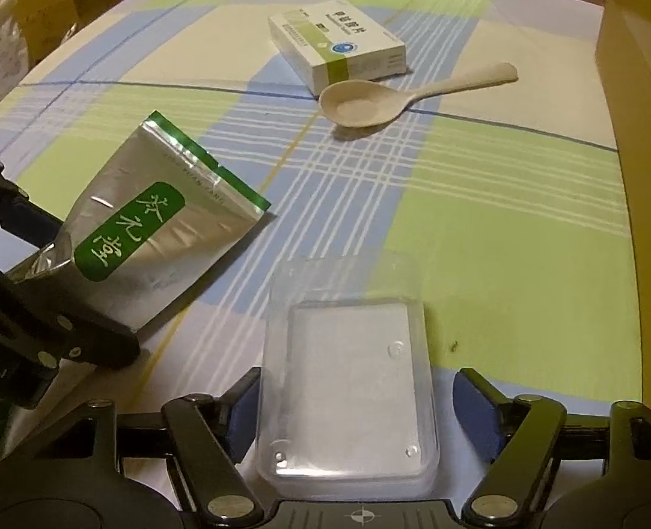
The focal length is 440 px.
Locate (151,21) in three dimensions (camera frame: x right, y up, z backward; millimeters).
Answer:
(-210, 285, -448)

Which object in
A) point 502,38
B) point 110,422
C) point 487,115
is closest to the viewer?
point 110,422

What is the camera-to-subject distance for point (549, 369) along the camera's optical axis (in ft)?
0.522

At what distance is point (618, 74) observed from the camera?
9.21 inches

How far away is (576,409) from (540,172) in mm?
137

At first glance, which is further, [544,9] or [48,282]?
[544,9]

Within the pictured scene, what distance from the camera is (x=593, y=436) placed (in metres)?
0.073

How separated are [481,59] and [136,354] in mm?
311

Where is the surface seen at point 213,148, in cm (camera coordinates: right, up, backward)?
(-7.1, 7.3, -27.3)

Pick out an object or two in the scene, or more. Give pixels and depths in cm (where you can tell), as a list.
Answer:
- medicine box [342, 40]: 29.3 cm
- clear plastic tray [348, 383]

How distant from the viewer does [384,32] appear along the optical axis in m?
0.297

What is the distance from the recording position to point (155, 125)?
200 millimetres

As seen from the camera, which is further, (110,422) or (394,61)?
(394,61)

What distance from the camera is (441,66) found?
306 millimetres

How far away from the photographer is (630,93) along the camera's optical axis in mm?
206

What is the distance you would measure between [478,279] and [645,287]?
79mm

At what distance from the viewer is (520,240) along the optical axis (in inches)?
7.89

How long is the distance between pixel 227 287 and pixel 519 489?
0.164 metres
